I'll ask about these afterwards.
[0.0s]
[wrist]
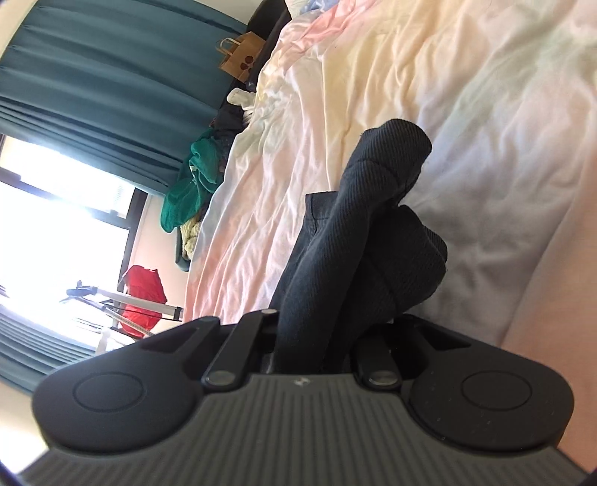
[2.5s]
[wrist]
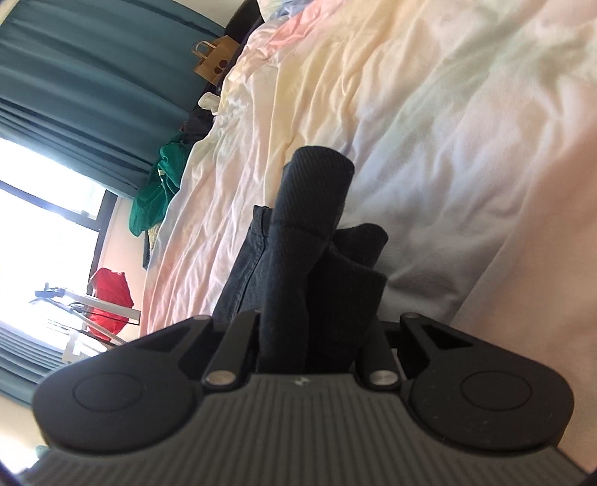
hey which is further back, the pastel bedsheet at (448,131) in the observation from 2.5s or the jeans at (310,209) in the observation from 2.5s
the pastel bedsheet
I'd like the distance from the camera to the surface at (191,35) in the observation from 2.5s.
1410 mm
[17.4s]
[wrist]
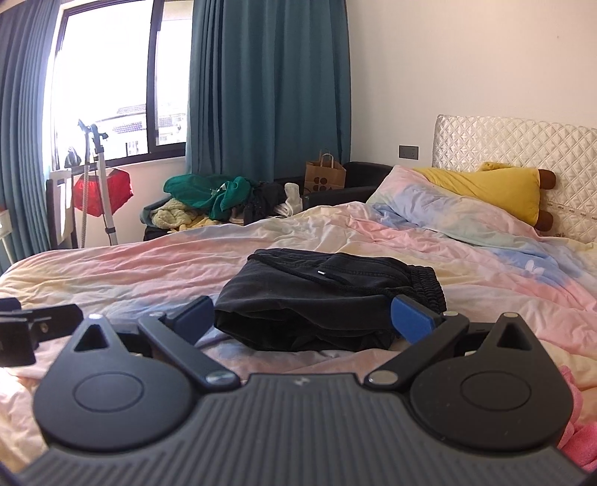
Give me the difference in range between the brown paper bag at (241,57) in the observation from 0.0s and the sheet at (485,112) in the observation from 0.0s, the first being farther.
1159 mm
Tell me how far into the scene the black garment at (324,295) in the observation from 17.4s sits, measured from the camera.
420 mm
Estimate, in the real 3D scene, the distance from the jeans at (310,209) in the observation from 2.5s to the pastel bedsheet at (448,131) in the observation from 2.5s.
142 mm
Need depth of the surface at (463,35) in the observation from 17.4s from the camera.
1042 mm
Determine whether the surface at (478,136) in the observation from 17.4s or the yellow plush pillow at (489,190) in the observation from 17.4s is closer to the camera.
the yellow plush pillow at (489,190) in the observation from 17.4s
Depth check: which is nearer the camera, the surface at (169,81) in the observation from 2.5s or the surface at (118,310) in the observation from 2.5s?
the surface at (118,310) in the observation from 2.5s
